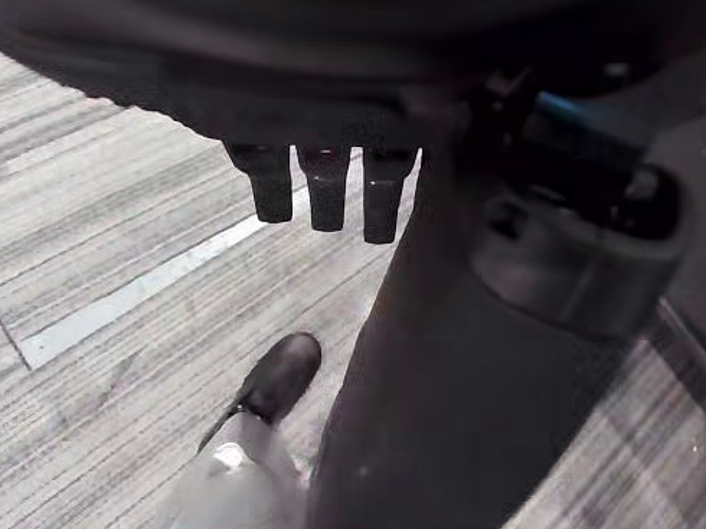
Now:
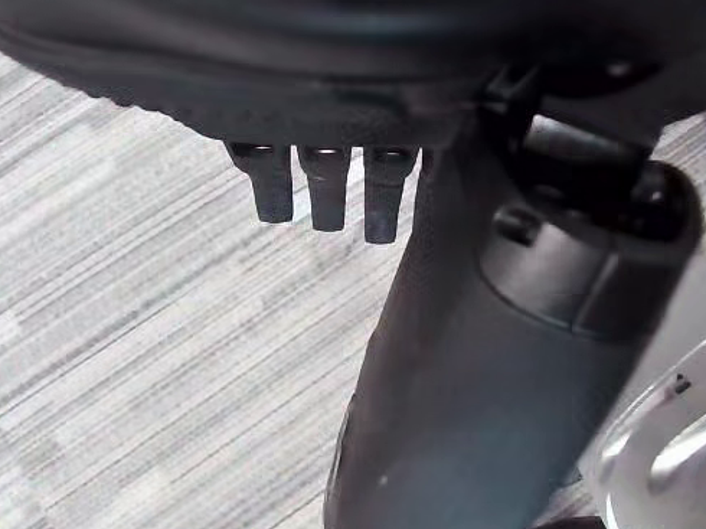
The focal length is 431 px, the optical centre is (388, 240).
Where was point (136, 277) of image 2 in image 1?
moved
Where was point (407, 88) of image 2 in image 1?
on the gripper
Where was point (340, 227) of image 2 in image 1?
on the gripper
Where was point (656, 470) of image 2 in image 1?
out of view
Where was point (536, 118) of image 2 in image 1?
on the gripper
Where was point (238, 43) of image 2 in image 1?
on the gripper
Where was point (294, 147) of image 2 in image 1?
on the gripper
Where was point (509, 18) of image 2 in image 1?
on the gripper
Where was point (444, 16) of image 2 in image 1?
on the gripper
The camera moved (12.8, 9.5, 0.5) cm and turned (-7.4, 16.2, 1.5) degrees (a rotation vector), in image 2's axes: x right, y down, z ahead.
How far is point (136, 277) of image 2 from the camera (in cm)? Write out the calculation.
Same point in image 1: it moved, so can't triangulate
Depth ≈ 4.8 cm
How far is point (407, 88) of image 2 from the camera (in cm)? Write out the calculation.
Same point in image 1: it moves with the camera, so can't triangulate
Depth ≈ 5.7 cm
